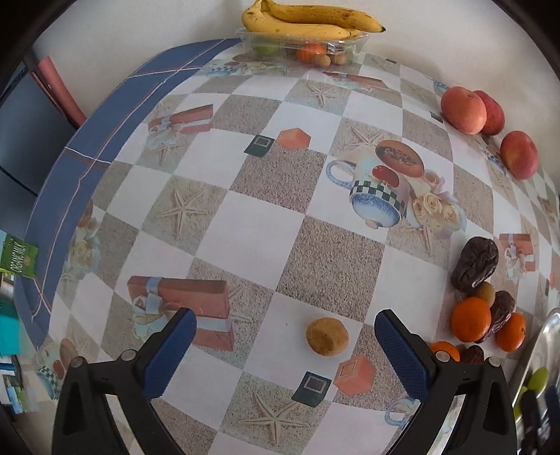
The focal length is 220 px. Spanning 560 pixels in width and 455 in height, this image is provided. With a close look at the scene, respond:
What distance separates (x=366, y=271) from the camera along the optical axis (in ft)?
0.48

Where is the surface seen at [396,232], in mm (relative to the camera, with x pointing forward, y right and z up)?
(154, 90, 11)

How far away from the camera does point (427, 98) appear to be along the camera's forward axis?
0.21 m

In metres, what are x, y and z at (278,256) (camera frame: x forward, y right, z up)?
(0.152, -0.004, -0.007)

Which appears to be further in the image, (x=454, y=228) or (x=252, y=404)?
(x=454, y=228)

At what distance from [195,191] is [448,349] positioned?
23.4cm

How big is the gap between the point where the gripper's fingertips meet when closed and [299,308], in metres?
0.02

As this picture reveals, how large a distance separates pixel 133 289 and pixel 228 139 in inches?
6.37

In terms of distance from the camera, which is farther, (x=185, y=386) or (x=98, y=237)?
(x=98, y=237)

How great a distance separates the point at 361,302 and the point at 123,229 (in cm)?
21.5

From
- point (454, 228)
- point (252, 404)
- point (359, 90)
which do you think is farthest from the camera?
point (359, 90)

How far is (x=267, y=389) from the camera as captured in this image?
124mm

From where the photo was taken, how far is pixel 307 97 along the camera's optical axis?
0.20 meters

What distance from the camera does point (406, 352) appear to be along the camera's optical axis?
7.0 cm

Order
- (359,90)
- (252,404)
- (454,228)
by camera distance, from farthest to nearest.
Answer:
(359,90), (454,228), (252,404)

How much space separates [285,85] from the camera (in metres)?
0.21

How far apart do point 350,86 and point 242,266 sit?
0.25m

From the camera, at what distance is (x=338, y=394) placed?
0.395 feet

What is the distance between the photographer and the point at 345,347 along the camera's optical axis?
120mm

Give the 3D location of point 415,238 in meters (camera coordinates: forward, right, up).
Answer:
(0.152, 0.108, 0.007)

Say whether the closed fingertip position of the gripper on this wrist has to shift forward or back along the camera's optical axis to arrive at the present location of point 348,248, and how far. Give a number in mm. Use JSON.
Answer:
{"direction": "forward", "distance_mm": 22}

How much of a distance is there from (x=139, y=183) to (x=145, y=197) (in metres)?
0.02

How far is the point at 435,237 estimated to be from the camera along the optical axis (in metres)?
0.15

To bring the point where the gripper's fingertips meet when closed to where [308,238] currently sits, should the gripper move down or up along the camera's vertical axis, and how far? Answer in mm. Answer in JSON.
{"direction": "up", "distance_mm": 41}

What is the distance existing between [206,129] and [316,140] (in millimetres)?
113

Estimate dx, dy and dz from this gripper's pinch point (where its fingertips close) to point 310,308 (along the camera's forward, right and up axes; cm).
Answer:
(1.0, 1.9, -0.7)
